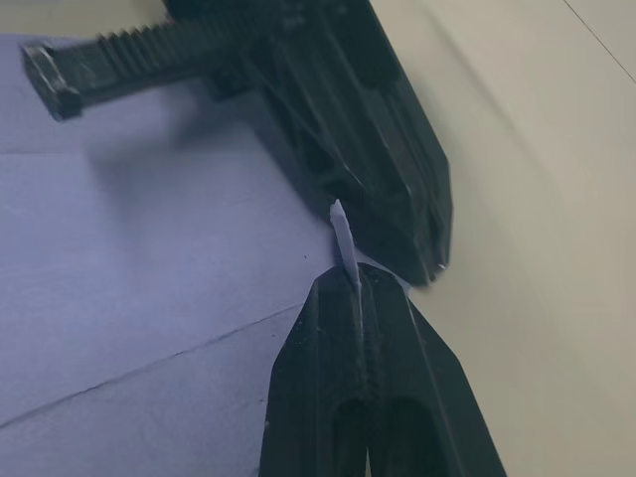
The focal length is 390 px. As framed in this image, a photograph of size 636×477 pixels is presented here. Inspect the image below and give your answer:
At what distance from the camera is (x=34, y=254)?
3.43 inches

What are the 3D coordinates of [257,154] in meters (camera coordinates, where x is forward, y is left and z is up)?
(0.112, 0.017, 0.023)

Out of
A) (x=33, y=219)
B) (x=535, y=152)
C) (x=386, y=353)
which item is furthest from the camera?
(x=535, y=152)

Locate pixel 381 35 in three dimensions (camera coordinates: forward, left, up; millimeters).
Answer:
(90, -15, 47)

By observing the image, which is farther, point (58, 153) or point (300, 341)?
point (58, 153)

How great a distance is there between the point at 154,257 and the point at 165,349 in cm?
2.2

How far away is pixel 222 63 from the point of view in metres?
0.09

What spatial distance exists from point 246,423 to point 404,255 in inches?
2.05

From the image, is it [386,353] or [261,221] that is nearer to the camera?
[386,353]

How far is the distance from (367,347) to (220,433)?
0.04m

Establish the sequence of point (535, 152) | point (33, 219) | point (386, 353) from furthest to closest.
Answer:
point (535, 152) → point (33, 219) → point (386, 353)

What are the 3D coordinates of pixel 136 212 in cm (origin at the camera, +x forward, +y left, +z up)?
(9.7, 4.5, 0.6)

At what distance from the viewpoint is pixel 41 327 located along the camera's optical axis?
0.266 feet

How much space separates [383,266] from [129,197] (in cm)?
6.7

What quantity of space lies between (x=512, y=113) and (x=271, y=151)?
0.12 metres

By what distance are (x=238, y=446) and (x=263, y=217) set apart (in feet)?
0.18

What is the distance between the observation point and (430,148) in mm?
95

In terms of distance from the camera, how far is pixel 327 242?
0.347ft

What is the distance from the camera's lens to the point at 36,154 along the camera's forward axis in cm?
9.7

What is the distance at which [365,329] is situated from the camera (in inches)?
2.70

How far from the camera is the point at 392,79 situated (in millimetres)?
90

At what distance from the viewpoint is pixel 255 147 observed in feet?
0.37
